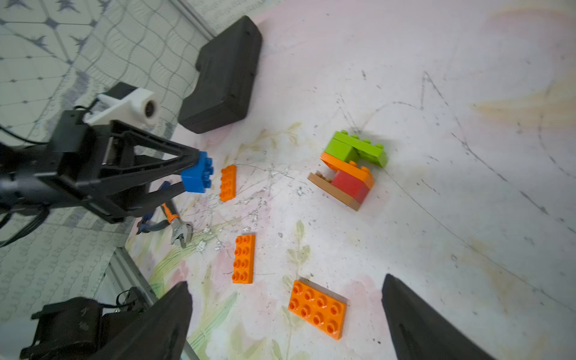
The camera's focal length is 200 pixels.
[request] What is the maximum extent of the orange brick in metres?
[reply] 0.064
[request] From where this photo was taken, how far away is the orange brick in metres?
[reply] 0.221
